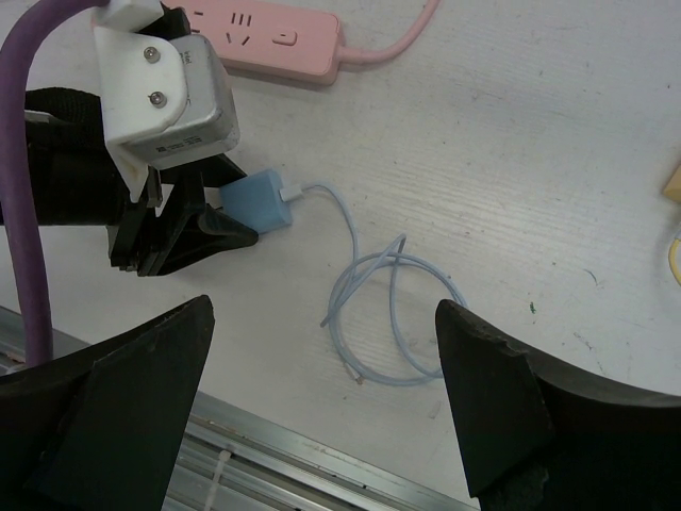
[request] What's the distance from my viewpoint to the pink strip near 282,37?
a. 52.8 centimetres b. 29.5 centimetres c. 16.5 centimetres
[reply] b. 29.5 centimetres
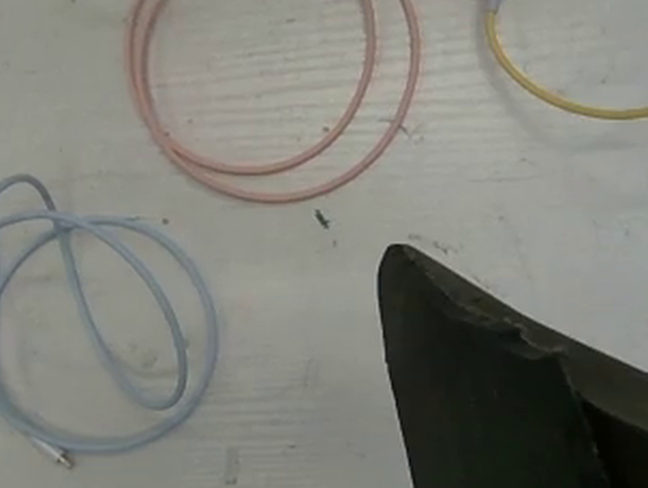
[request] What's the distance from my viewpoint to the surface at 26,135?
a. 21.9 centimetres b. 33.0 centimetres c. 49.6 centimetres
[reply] b. 33.0 centimetres
